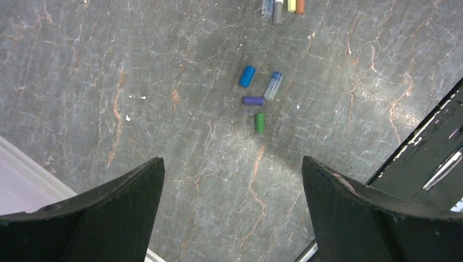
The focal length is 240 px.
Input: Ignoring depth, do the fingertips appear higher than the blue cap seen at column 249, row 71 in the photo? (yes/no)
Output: No.
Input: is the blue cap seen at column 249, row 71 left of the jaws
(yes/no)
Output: No
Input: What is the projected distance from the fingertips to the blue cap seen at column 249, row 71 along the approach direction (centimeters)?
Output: Close to 22.0 centimeters.
